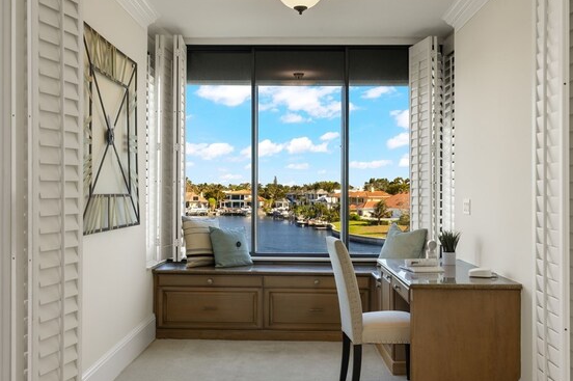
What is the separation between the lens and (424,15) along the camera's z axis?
402 cm

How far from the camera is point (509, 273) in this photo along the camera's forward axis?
2.96 m

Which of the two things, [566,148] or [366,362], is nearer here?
[566,148]

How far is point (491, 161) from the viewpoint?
129 inches

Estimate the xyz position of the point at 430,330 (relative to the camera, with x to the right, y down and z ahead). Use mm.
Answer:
(815, 795, 2810)

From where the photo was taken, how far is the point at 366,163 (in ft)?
15.5

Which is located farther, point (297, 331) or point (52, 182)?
point (297, 331)

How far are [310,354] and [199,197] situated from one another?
1843 mm

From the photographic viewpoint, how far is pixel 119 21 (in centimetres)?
349

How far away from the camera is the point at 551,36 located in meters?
2.33

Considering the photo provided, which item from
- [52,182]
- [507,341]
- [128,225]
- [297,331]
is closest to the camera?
[52,182]

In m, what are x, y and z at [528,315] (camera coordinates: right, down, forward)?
(1.32, 0.68, 2.70)

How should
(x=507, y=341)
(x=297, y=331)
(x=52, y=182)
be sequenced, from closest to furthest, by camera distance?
(x=52, y=182) < (x=507, y=341) < (x=297, y=331)

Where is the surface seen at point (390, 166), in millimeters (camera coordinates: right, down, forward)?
(991, -226, 4737)

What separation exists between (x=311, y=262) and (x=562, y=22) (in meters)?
3.02

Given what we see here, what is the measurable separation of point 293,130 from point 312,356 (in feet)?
6.85

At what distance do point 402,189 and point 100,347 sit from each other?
116 inches

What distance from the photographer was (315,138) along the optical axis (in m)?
4.78

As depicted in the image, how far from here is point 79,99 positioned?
232 cm

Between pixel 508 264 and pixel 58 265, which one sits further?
pixel 508 264

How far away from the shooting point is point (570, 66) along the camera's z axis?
2.29 meters

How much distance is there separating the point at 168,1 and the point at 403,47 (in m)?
2.20

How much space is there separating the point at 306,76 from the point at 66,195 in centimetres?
300
